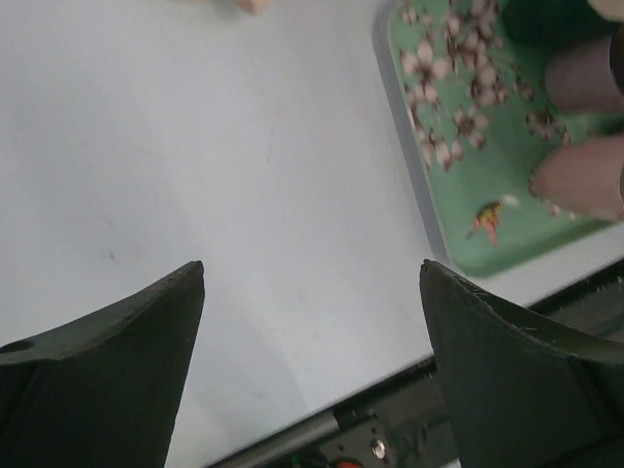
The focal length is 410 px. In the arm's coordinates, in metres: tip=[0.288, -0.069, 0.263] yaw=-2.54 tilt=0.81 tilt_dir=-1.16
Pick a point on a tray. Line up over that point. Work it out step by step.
Tray: pixel (477, 121)
Going straight down, the gripper lands at: (264, 218)
Offset right in the picture ≈ 0.228 m
Offset up in the picture ≈ 0.098 m
Picture right, in the arm's axes = (cos(yaw), sin(yaw)) = (cos(-2.54), sin(-2.54)) = (-0.824, -0.566)
Picture up, in the arm's axes = (-sin(yaw), cos(yaw)) = (0.566, -0.824)
Move = offset right × picture right + offset up × picture up = 0.228 × (-0.824, -0.566) + 0.098 × (0.566, -0.824) = (-0.132, -0.210) m
Goal = tip + move = (0.288, -0.069) + (-0.132, -0.210) = (0.156, -0.279) m
Distance to move = √((-0.132)² + (-0.210)²) = 0.248 m
Lined up to begin with (within 0.02 m)? 0.248 ≥ 0.02, so no
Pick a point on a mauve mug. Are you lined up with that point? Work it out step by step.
Mauve mug: pixel (593, 177)
Going straight down, the gripper lands at: (264, 218)
Offset right in the picture ≈ 0.295 m
Offset up in the picture ≈ 0.037 m
Picture right, in the arm's axes = (cos(yaw), sin(yaw)) = (cos(-2.54), sin(-2.54)) = (-0.824, -0.566)
Picture up, in the arm's axes = (-sin(yaw), cos(yaw)) = (0.566, -0.824)
Move = offset right × picture right + offset up × picture up = 0.295 × (-0.824, -0.566) + 0.037 × (0.566, -0.824) = (-0.222, -0.197) m
Goal = tip + move = (0.288, -0.069) + (-0.222, -0.197) = (0.066, -0.266) m
Distance to move = √((-0.222)² + (-0.197)²) = 0.297 m
Lined up (within 0.02 m)? 0.297 ≥ 0.02, so no
